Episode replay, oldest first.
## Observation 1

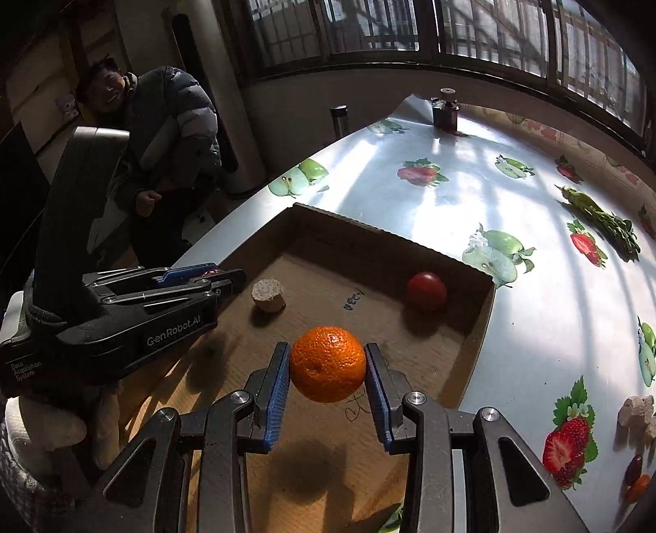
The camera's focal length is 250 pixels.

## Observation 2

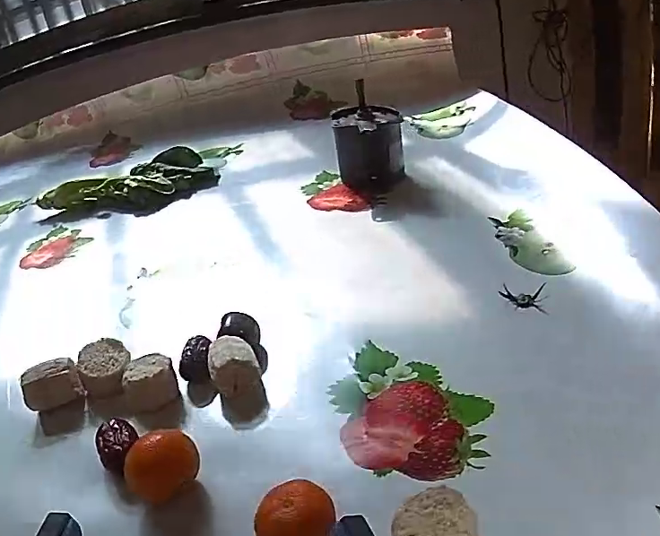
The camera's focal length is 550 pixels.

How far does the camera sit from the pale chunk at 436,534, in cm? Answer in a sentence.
Along the camera's viewing axis, the pale chunk at 436,534 is 16.4 cm out.
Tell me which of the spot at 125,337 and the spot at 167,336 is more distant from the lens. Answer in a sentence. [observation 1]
For the spot at 125,337 versus the spot at 167,336, the deeper object is the spot at 167,336.
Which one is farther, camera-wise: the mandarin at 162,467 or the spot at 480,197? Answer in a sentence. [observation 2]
Ranking the mandarin at 162,467 and the spot at 480,197 by depth, the farther comes out as the spot at 480,197.
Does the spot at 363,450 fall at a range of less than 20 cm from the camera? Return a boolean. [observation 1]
True
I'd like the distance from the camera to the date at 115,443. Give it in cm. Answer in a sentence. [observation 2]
The date at 115,443 lies at roughly 22.6 cm from the camera.
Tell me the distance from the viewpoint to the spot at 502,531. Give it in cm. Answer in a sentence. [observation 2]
Seen from the camera, the spot at 502,531 lies at a depth of 19.1 cm.
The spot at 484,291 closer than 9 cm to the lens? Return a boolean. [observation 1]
False
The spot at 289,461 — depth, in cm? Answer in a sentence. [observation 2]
The estimated depth of the spot at 289,461 from the camera is 23.2 cm.
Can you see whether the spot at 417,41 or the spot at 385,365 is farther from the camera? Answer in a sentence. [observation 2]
Between the spot at 417,41 and the spot at 385,365, the object deeper in the scene is the spot at 417,41.
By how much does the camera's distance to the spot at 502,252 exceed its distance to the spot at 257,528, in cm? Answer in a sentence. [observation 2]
Along the depth axis, the spot at 502,252 lies beyond the spot at 257,528 by 17.7 cm.
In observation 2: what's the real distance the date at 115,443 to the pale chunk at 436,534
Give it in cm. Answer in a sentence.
The distance separating the date at 115,443 and the pale chunk at 436,534 is roughly 14.9 cm.
